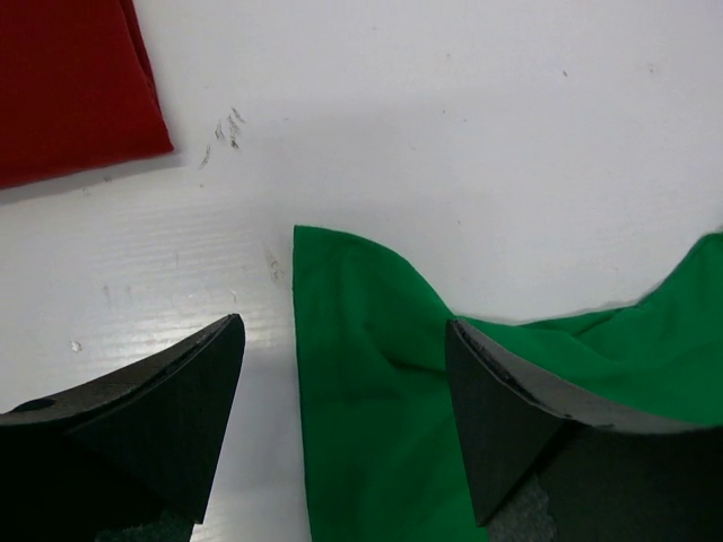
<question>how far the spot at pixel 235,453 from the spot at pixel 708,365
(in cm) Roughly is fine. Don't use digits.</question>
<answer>thirty-one centimetres</answer>
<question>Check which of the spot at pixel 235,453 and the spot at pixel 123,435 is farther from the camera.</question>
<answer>the spot at pixel 235,453</answer>
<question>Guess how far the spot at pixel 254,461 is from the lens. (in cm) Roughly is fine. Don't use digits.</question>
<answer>twenty-three centimetres</answer>
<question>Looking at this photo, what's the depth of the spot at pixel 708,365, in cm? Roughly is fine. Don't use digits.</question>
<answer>twenty-nine centimetres</answer>
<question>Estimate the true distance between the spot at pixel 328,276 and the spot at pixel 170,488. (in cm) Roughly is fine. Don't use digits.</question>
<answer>sixteen centimetres</answer>
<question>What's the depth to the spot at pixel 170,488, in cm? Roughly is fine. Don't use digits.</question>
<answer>nine centimetres</answer>
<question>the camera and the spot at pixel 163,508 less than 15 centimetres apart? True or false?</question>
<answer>true</answer>
